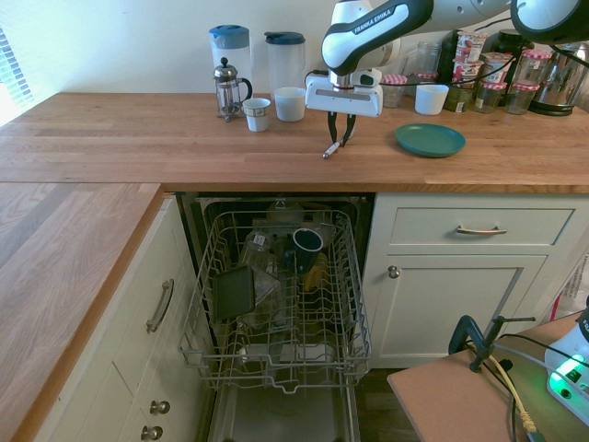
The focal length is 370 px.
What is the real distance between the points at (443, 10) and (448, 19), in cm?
1.9
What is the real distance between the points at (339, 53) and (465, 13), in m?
0.23
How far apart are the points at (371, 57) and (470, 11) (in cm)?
21.3
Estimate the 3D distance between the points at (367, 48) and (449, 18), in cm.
14.6
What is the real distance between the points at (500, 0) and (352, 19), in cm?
33.0
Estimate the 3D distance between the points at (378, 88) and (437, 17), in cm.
29.0
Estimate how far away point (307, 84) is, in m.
0.94
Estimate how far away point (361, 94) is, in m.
0.91
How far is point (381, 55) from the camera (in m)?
0.76
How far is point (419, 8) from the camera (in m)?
0.59
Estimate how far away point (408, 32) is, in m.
0.63
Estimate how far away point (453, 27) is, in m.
0.61
